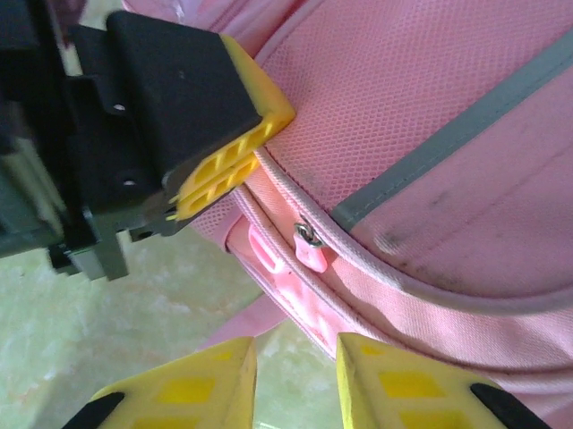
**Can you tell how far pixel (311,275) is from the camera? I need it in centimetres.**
14.8 cm.

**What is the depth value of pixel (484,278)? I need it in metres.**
0.106 m.

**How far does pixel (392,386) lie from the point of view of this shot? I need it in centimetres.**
6.7 cm.

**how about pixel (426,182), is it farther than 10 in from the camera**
No.

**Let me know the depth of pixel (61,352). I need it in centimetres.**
31.2 cm.

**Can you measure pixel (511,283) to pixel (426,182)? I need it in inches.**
1.6 in.

